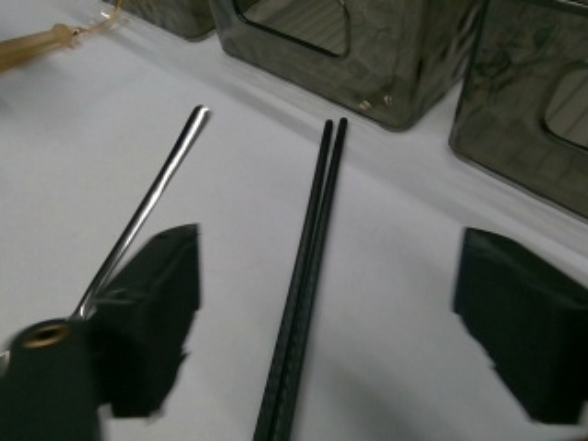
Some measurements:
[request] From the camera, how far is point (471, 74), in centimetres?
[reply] Maybe 15.8 centimetres.
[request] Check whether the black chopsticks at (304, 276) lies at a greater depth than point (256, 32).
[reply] no
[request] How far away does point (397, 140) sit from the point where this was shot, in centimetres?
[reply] It's about 20.2 centimetres away.
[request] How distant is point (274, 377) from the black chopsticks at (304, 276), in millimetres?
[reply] 41 millimetres or so.
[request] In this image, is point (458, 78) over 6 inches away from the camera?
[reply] yes
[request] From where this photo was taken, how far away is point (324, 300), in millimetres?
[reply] Point (324, 300) sits about 158 millimetres away.
